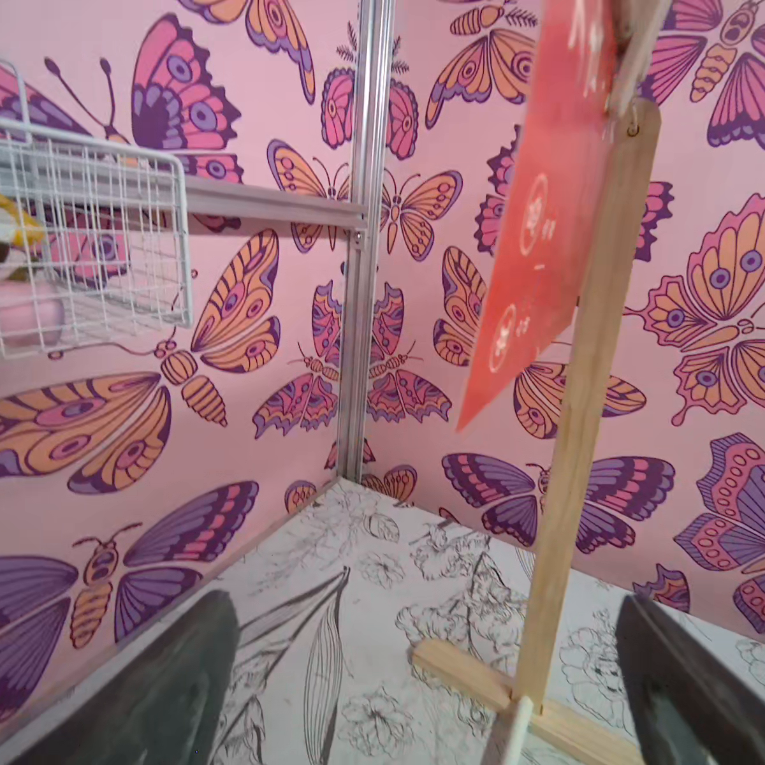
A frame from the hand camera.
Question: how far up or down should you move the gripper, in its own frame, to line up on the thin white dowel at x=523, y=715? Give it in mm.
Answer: down 327mm

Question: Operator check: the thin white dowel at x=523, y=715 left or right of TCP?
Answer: right

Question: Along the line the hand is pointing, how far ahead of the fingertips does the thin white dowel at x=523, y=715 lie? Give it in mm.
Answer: roughly 145mm

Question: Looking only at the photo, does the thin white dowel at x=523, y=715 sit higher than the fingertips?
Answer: no

